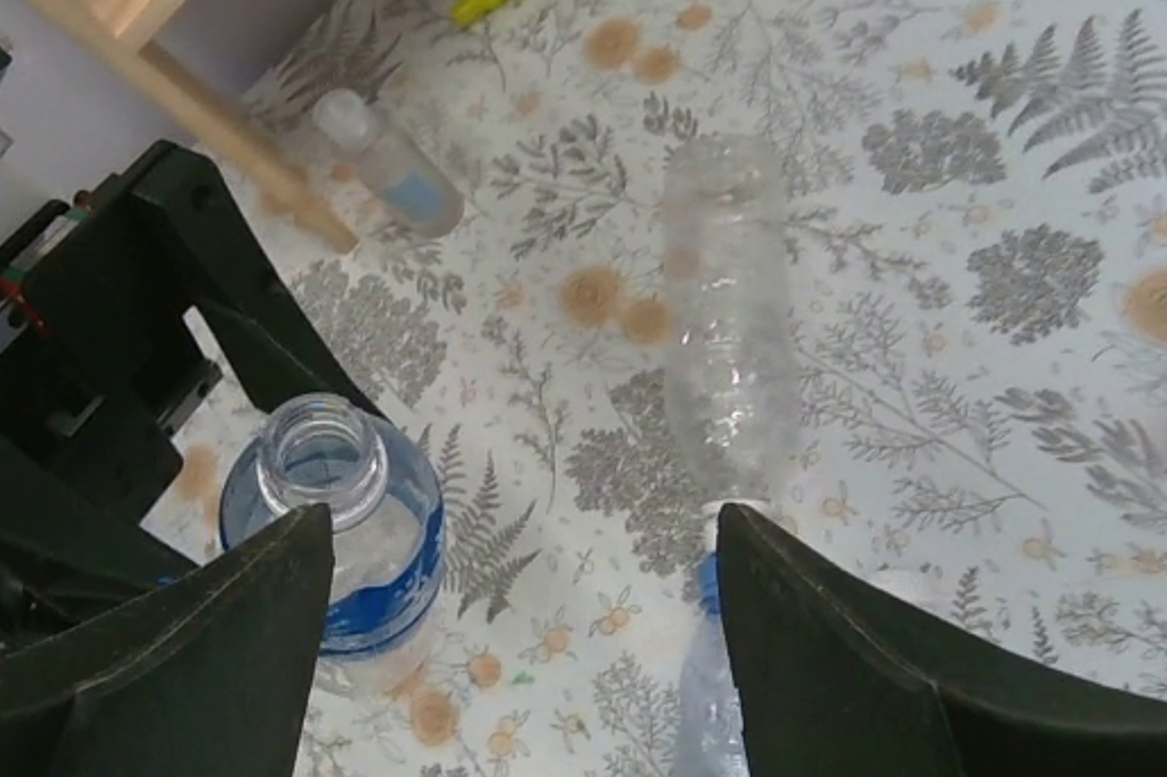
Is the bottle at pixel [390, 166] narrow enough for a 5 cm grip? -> yes
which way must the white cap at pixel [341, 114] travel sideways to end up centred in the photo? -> right
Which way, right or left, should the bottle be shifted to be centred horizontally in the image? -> right
